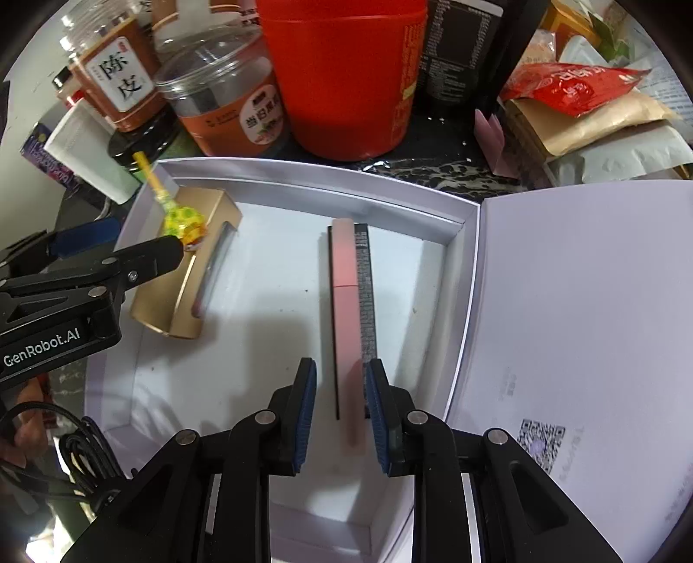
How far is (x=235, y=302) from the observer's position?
0.174 m

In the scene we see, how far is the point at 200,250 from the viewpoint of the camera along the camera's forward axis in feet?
0.485

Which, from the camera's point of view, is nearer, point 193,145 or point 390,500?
point 390,500

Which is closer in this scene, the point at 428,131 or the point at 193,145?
the point at 193,145

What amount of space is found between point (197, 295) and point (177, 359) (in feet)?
0.185

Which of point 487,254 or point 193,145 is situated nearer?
point 487,254

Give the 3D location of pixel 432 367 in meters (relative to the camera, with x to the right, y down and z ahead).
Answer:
(0.051, 0.040, 0.140)

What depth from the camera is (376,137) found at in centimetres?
16.8

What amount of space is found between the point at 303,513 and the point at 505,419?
15.3 cm

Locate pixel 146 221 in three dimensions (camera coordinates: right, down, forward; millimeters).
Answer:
(-143, -54, 153)

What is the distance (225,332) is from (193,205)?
3.50 inches

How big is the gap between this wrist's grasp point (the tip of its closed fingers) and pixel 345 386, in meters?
0.014

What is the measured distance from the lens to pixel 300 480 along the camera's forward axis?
148mm

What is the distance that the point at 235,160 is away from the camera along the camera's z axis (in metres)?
0.138

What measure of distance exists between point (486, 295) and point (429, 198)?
60 millimetres

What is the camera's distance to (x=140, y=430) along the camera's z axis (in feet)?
0.521

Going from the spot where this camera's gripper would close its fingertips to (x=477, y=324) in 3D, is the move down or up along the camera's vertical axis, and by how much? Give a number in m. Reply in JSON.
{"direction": "up", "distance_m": 0.024}

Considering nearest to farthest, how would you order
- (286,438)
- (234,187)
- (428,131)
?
1. (286,438)
2. (234,187)
3. (428,131)

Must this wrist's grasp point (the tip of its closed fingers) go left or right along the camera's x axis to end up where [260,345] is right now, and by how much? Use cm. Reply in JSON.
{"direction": "left", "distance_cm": 5.4}

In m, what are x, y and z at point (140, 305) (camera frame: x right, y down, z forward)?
(-0.131, 0.007, 0.138)

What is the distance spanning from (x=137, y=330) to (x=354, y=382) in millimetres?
173

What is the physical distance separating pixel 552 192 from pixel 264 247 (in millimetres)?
178

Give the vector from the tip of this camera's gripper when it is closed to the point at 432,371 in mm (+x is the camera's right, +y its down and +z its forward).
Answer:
(50, 6, 11)

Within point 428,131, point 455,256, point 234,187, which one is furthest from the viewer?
point 428,131

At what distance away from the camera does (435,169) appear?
0.628 ft

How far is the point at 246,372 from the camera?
0.540 feet

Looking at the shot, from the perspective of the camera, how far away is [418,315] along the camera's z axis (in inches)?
6.53
